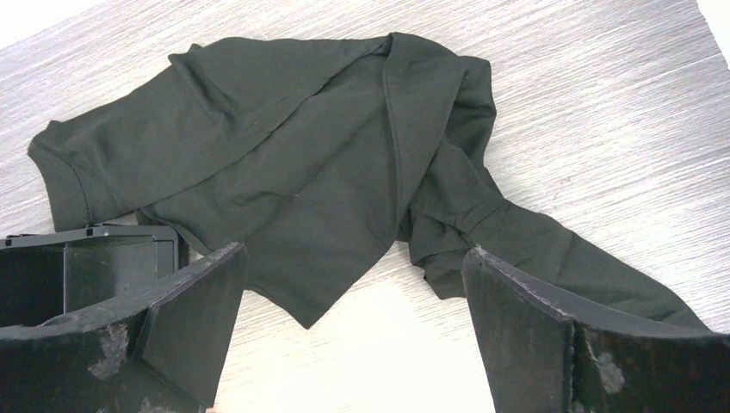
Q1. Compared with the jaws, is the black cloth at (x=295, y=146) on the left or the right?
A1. Left, judging by the image.

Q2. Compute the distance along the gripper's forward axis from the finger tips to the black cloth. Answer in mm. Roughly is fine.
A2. About 183 millimeters.

